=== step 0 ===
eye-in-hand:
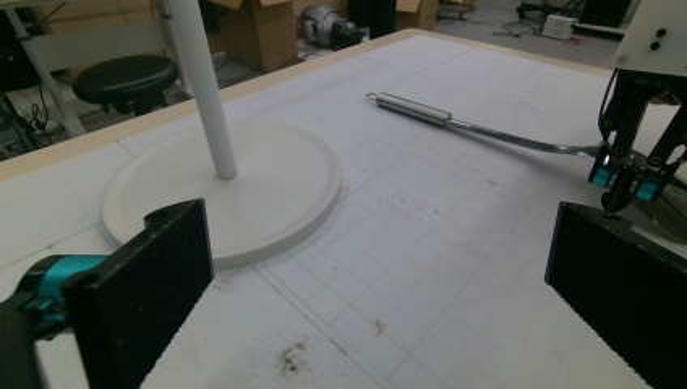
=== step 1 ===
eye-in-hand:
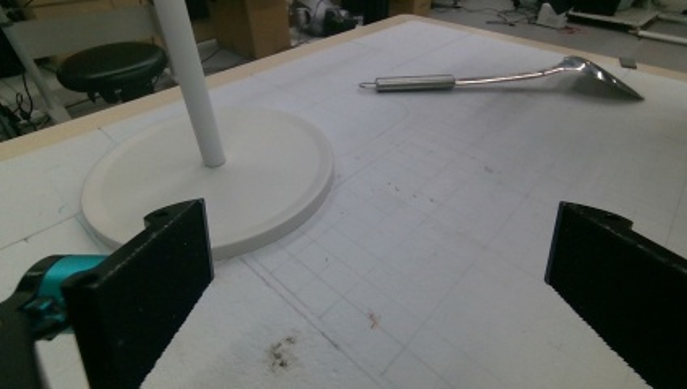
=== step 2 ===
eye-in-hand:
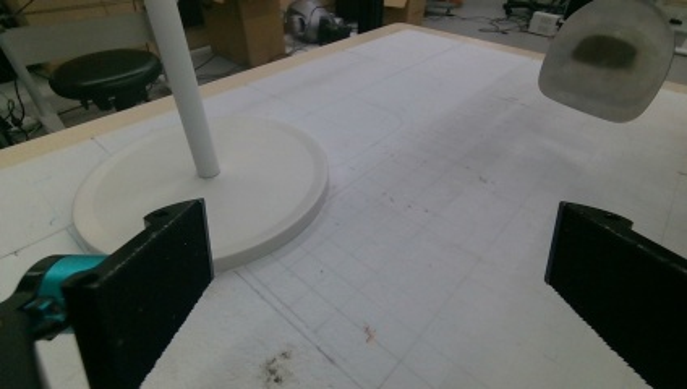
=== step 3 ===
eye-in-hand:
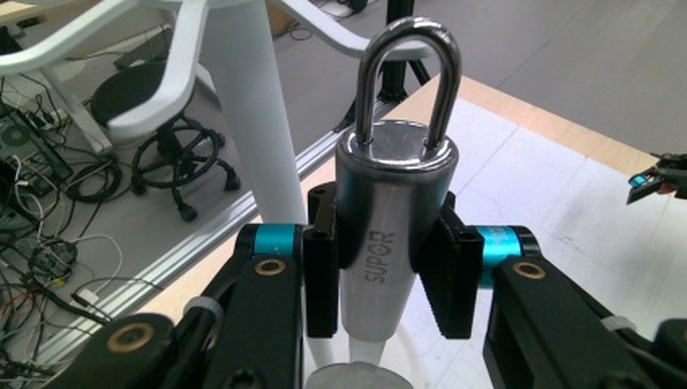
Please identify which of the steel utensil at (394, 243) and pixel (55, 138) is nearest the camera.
The steel utensil at (394, 243).

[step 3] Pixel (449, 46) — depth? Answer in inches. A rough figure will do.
3 inches.

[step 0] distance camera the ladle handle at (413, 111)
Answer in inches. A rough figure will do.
17 inches.

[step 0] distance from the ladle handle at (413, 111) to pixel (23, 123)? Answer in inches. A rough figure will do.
64 inches.

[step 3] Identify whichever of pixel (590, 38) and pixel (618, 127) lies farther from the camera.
Pixel (590, 38).

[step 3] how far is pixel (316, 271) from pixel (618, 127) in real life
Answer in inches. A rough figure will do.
77 inches.

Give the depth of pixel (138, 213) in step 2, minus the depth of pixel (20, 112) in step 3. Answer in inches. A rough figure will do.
-38 inches.

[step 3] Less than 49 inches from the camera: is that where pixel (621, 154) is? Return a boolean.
True

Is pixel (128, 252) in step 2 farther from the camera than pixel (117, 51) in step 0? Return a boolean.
False

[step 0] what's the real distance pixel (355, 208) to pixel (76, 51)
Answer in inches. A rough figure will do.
72 inches.

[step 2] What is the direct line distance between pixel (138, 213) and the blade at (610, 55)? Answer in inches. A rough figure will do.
15 inches.

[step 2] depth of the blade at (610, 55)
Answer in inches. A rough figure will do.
11 inches.

